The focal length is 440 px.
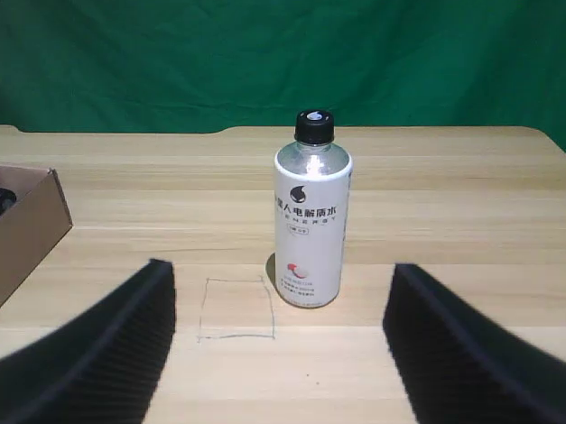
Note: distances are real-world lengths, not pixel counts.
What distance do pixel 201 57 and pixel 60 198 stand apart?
55.1 centimetres

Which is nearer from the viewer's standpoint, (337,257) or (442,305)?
(442,305)

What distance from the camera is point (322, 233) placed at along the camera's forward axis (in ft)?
1.23

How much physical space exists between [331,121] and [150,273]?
262 millimetres

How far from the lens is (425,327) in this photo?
0.10 m

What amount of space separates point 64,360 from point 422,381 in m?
0.07

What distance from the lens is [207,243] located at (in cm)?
51.3

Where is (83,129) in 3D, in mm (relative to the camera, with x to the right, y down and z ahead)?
(-472, -197, 1054)

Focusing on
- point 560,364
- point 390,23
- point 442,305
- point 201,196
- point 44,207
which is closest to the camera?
point 560,364

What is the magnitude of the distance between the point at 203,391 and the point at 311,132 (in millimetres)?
228

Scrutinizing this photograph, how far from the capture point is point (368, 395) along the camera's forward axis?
0.37 meters

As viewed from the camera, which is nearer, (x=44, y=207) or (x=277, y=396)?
(x=277, y=396)

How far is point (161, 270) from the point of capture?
110 millimetres

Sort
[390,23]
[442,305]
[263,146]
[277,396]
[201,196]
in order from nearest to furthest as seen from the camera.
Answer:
[442,305] → [277,396] → [201,196] → [263,146] → [390,23]

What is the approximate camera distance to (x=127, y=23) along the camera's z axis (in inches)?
35.85

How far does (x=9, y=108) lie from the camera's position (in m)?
1.02

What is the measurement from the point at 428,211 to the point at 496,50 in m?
0.57

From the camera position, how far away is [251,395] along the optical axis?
1.202 feet

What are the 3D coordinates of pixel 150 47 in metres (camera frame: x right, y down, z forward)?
(-0.282, -0.352, 0.940)

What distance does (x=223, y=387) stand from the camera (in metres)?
0.37

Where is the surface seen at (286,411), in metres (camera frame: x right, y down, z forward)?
(0.003, 0.156, 0.355)

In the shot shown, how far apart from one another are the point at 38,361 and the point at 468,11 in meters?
1.01

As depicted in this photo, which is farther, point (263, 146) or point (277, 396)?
point (263, 146)
